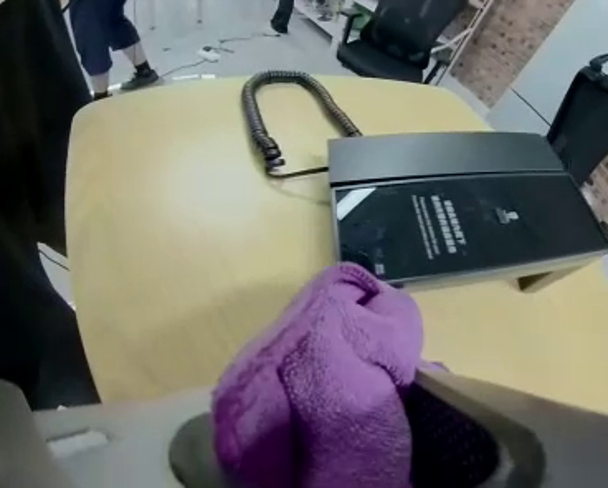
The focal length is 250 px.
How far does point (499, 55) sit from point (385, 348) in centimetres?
234.0

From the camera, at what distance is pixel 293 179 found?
0.180 metres

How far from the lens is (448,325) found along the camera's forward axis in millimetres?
146

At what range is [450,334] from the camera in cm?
14.2

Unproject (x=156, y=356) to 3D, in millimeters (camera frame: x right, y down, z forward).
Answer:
(-72, 52, 108)

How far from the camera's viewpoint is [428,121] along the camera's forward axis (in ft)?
0.965

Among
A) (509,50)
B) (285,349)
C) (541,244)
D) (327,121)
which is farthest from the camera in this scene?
(509,50)

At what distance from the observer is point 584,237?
0.096 metres

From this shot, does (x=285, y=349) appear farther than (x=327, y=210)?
No

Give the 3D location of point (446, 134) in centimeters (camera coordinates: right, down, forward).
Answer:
(10.3, -8.3, 15.7)

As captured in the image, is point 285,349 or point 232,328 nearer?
point 285,349

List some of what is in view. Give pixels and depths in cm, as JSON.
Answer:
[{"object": "cloth", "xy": [326, 407], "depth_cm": 6.1}, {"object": "phone", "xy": [465, 229], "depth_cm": 12.2}]

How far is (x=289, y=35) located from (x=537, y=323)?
2.911 meters

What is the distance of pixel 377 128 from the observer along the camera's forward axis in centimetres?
25.1

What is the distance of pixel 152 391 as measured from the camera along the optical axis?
101 mm

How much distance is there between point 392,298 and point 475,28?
2.420 metres

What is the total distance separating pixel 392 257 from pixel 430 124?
0.875 ft

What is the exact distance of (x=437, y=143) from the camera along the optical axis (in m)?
0.155
